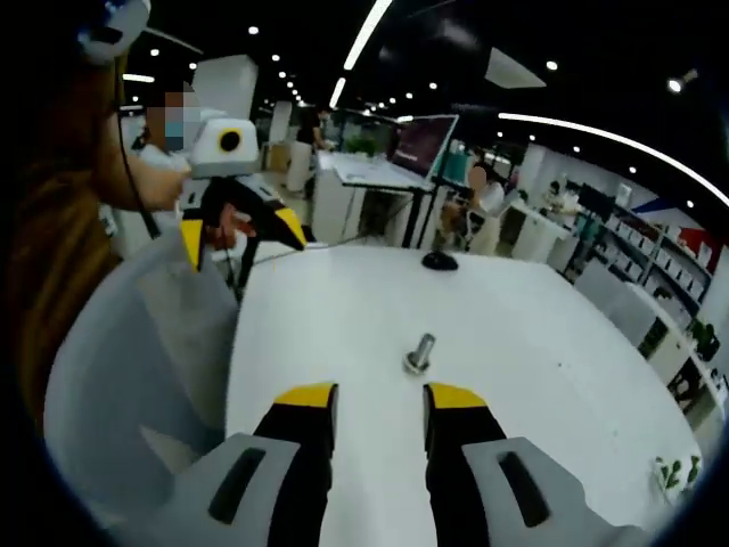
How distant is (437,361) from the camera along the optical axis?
349mm

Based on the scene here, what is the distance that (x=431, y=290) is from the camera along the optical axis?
52.8cm

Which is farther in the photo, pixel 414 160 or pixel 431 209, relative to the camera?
pixel 431 209

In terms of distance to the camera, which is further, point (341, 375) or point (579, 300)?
point (579, 300)

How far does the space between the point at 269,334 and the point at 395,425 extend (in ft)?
0.722

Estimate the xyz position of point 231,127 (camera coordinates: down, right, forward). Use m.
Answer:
(-0.154, -0.142, 0.179)

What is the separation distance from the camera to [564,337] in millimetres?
455

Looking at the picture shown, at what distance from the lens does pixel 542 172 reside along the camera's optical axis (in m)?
3.429

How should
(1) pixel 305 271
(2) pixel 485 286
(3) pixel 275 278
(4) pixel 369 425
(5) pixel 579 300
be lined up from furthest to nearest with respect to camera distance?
(5) pixel 579 300 > (2) pixel 485 286 > (1) pixel 305 271 > (3) pixel 275 278 > (4) pixel 369 425

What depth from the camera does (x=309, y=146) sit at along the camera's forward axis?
11.511ft

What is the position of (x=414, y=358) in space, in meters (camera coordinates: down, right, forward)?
(0.110, 0.058, 0.318)

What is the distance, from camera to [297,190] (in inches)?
150.44

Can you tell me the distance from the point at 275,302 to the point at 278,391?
0.583ft

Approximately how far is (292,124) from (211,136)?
5498 mm

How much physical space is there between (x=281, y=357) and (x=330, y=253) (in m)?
0.328

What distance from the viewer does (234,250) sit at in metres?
0.759

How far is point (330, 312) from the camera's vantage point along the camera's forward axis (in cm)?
40.2

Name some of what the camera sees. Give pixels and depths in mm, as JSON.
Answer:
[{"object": "large bolt", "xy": [420, 354], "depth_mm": 297}]
